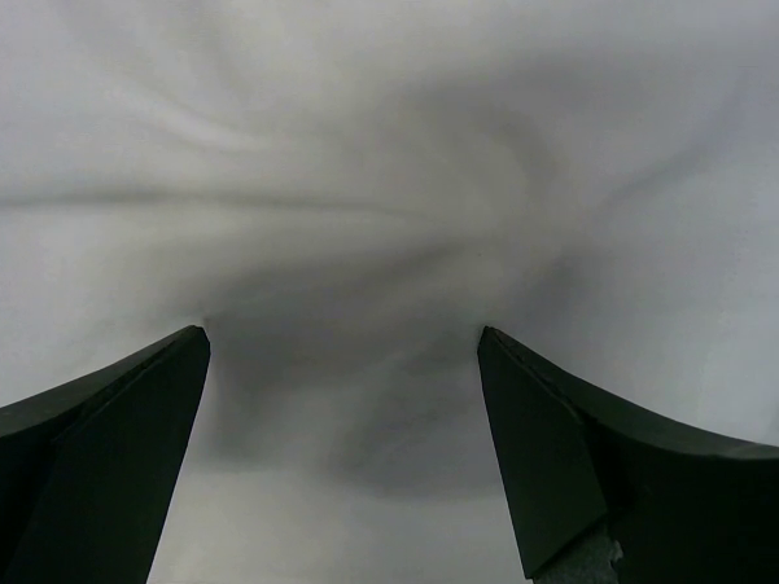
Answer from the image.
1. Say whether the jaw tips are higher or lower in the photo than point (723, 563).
higher
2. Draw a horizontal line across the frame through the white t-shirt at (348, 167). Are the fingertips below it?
yes
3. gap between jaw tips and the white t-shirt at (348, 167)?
5.1 cm
